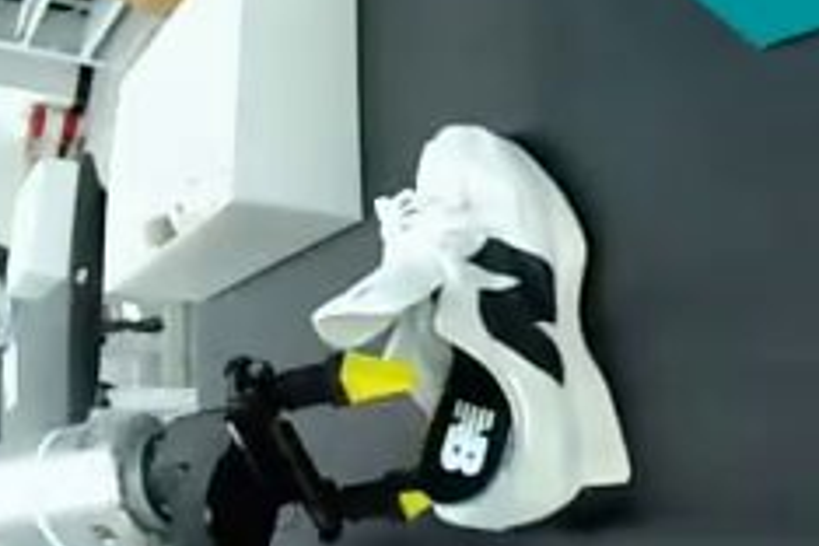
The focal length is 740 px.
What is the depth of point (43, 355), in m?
1.75
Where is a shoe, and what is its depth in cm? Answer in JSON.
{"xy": [467, 299], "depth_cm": 43.5}
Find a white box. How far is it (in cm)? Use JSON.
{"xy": [232, 159], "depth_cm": 58.9}
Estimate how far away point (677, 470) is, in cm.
44.5
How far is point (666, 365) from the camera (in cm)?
45.5
